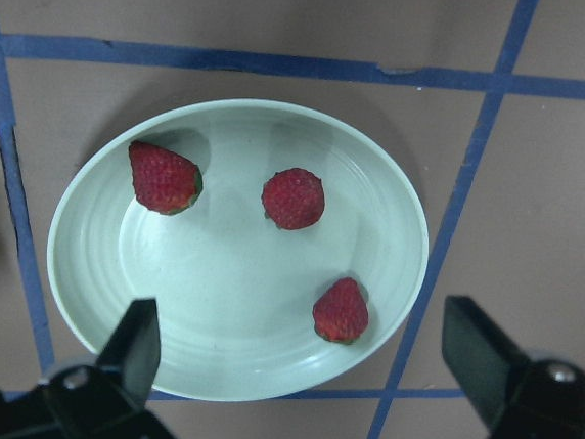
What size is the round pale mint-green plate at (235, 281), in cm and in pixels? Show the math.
True size ≈ 19.2 cm
Edge pixels: (48, 267), (427, 232)
Size in the image = √((427 - 48)² + (267 - 232)²) = 381 px
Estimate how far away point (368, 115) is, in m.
0.239
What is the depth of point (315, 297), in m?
0.288
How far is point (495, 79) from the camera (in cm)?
23.6
